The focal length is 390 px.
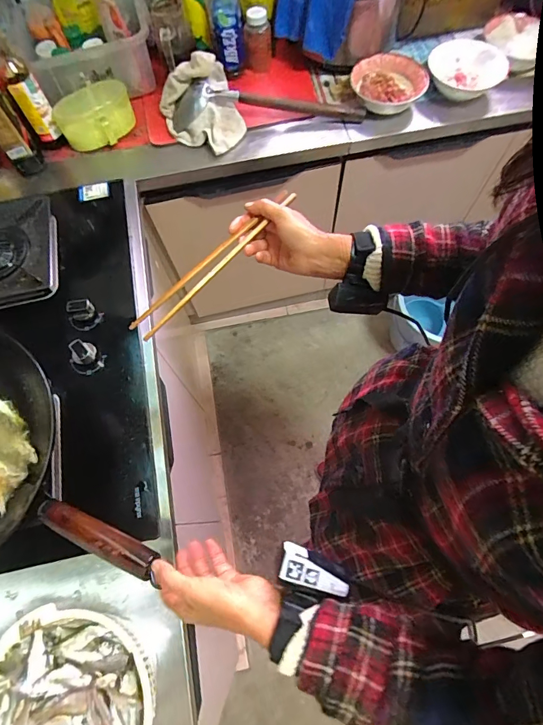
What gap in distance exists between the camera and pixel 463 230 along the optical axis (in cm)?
45.3

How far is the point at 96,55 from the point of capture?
81.1 cm

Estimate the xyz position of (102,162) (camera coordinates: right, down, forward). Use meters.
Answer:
(-0.373, -0.440, 0.869)

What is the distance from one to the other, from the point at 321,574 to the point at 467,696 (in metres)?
0.13

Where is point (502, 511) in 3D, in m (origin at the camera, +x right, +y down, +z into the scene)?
(0.129, 0.083, 0.220)

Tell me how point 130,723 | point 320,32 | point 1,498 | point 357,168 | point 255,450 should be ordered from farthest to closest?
point 255,450 > point 357,168 > point 320,32 > point 1,498 > point 130,723

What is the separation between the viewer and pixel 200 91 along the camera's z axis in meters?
0.83

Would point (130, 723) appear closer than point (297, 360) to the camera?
Yes

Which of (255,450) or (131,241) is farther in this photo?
(255,450)

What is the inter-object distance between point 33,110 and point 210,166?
36.7 centimetres

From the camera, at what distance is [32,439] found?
588mm

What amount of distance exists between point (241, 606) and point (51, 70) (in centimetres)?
102.8

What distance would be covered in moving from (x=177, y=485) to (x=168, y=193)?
84.1 centimetres

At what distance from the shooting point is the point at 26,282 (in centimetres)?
71.6

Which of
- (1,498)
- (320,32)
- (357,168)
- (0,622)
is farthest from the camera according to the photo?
(357,168)

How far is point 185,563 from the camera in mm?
460

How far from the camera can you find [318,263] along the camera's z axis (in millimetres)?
475

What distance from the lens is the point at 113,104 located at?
2.770 ft

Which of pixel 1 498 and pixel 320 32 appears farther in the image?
pixel 320 32

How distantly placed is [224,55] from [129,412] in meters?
0.79

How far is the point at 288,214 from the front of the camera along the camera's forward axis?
46.2 centimetres

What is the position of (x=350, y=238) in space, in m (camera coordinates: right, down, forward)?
(0.092, -0.146, 0.462)

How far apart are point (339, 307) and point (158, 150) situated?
2.132ft
